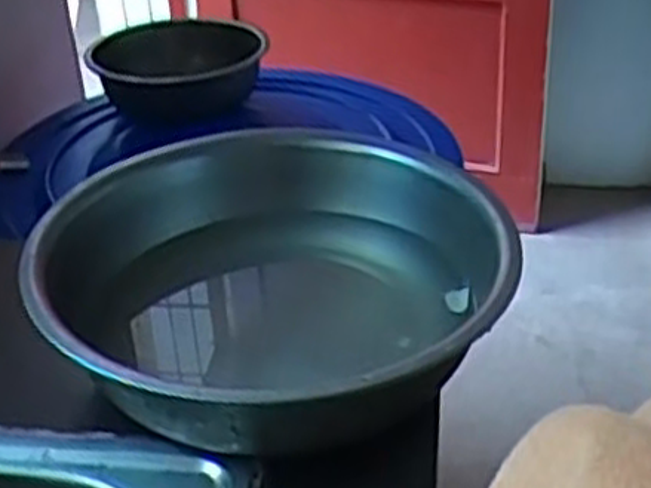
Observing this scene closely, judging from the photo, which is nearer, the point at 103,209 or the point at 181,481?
the point at 181,481

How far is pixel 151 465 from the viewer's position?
685 millimetres

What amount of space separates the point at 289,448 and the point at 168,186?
0.852ft

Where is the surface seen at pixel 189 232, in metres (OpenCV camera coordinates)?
(-0.112, -0.010, 0.843)

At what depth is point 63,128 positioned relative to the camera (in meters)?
1.255

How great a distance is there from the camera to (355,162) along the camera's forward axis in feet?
2.841

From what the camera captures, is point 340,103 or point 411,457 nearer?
point 411,457

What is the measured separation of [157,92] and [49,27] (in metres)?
0.329

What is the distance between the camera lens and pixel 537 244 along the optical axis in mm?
2115

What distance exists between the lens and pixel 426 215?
2.732 ft

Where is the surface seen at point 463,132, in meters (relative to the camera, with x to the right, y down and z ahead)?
(0.291, -0.235, 2.138)

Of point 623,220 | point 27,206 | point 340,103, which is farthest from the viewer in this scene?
point 623,220

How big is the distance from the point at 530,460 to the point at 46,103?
4.282 feet

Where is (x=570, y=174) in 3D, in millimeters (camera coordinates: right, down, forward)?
(585, -167, 2416)

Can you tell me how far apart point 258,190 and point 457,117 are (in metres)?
1.385

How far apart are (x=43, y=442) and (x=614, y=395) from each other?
4.450 ft

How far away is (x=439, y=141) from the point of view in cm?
122.3

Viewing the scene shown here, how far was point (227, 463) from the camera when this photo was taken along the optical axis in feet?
2.206

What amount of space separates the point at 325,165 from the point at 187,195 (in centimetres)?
12.3

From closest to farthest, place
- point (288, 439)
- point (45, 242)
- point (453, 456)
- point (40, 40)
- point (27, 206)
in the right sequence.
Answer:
point (288, 439)
point (45, 242)
point (27, 206)
point (40, 40)
point (453, 456)

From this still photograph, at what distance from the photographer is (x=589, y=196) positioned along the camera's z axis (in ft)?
7.412

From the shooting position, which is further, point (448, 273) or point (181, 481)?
point (448, 273)

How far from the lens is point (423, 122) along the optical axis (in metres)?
1.240
